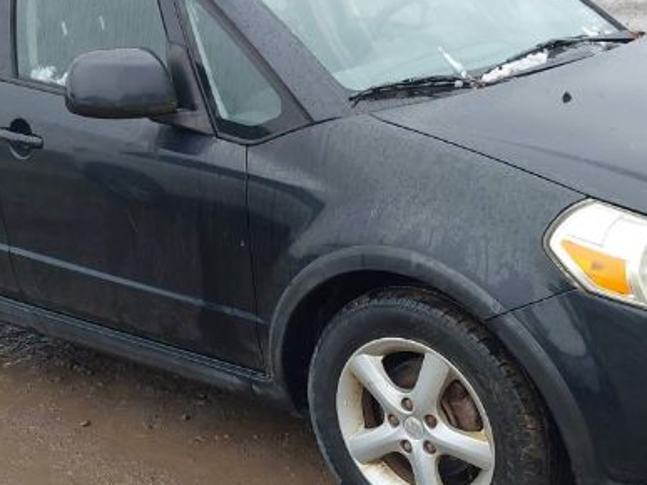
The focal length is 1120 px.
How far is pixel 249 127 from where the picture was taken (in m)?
3.20

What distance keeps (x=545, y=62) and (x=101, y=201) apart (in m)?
1.45

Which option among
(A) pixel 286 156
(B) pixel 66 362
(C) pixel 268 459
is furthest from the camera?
(B) pixel 66 362

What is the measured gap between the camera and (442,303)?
9.30 feet

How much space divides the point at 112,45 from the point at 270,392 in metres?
1.20

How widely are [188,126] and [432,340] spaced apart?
1.01 m

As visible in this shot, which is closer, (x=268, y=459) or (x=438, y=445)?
(x=438, y=445)

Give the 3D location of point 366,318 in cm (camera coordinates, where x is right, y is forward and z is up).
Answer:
(12, 294, -20)

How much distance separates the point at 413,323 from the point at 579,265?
47 cm

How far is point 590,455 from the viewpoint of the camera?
2654mm

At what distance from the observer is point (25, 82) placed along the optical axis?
3.79 meters

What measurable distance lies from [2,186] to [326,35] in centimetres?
131

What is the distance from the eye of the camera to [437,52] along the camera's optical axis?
11.2 ft

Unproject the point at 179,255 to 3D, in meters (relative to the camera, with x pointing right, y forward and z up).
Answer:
(-0.43, 3.41, -0.04)

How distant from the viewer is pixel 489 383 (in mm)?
2730

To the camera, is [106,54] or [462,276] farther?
[106,54]

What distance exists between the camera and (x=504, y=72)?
3.32 meters

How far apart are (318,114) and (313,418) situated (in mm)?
862

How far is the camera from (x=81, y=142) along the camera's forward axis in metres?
3.58

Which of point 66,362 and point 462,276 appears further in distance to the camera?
point 66,362

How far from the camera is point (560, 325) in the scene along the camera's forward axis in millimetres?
2604

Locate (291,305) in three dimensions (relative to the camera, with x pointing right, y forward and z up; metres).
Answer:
(-0.09, 3.11, -0.17)

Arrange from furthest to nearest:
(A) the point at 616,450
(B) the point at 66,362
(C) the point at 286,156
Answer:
1. (B) the point at 66,362
2. (C) the point at 286,156
3. (A) the point at 616,450
